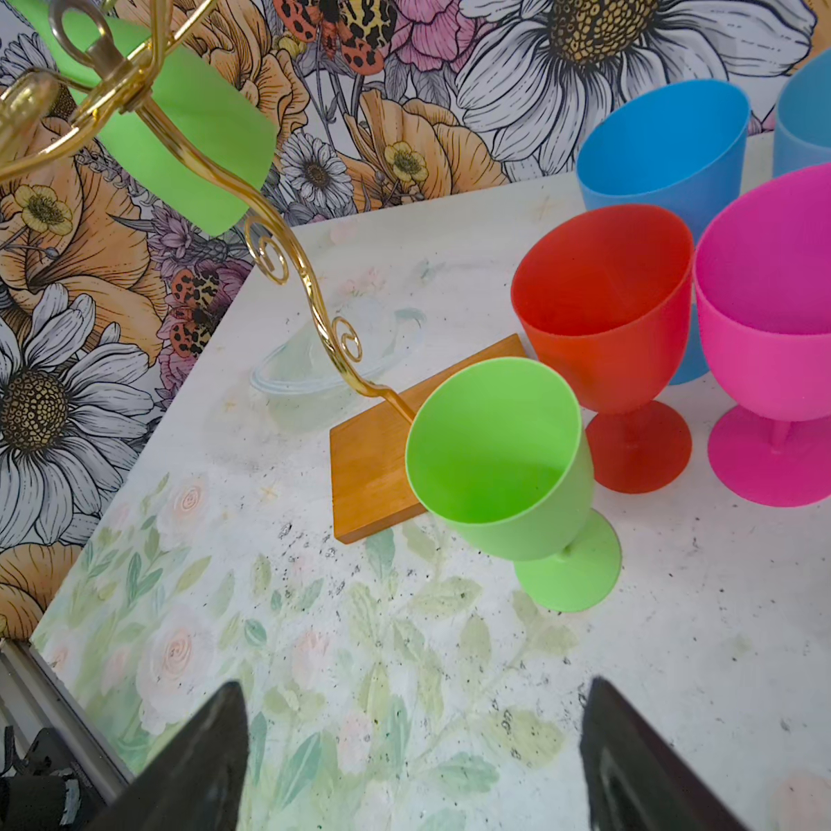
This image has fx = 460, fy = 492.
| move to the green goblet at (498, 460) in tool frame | right: 5.3 cm, down: 4.6 cm, forward: 17.7 cm |
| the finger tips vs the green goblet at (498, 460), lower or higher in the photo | lower |
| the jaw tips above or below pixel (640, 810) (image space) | above |
